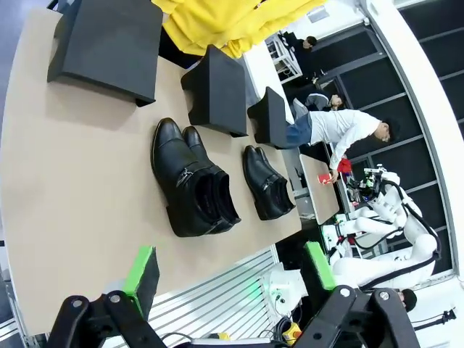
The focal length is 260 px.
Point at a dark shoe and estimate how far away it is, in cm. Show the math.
Pixel: (185, 179)
Edge pixels: (159, 184), (208, 168)
Apparent size = √((208 - 159)² + (184 - 168)²) = 52 px
Actual size ≈ 10.8 cm
Distance = focal length × actual size / apparent size = 260 × 10.8 / 52 = 54.0 cm
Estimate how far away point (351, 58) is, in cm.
393.6
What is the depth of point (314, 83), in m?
4.310
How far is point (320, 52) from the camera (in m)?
4.219
